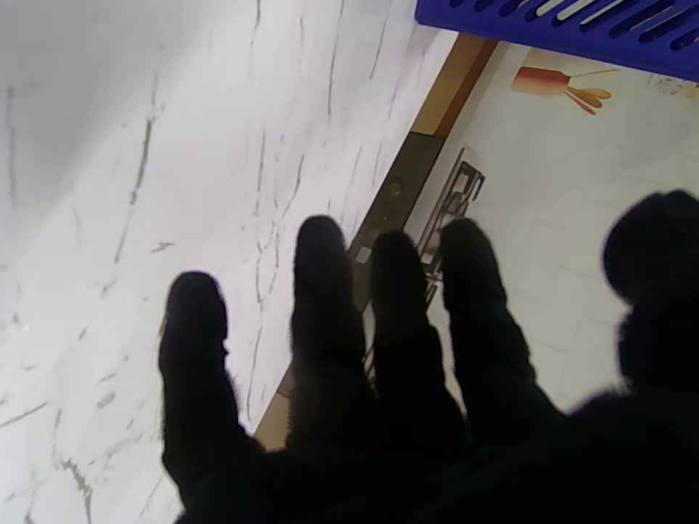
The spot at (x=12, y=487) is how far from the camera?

6.9 inches.

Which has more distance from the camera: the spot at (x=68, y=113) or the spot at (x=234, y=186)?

The spot at (x=234, y=186).

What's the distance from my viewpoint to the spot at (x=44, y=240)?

About 6.0 inches.

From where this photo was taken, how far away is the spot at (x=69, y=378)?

7.3 inches or so.

